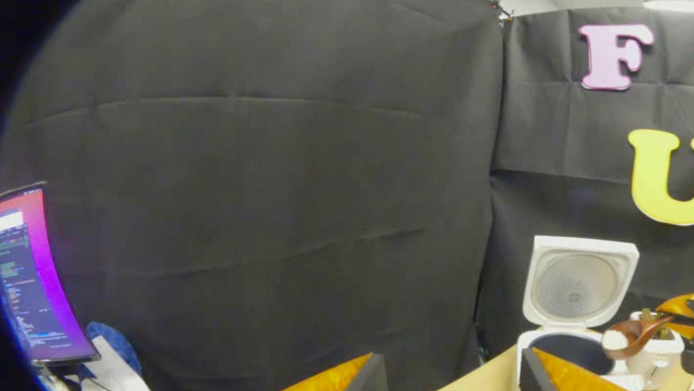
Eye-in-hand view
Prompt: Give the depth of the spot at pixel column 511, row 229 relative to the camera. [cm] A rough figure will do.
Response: About 106 cm.

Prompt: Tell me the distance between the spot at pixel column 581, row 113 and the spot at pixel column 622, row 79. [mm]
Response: About 228 mm.

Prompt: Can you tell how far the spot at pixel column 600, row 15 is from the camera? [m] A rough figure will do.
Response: About 0.73 m.

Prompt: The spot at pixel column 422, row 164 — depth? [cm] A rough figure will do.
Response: About 96 cm.

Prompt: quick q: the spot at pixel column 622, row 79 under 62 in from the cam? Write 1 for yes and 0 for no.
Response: 1

